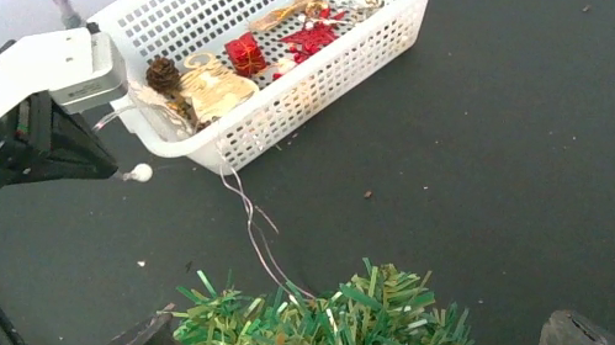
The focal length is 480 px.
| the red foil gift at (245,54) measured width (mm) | 36 |
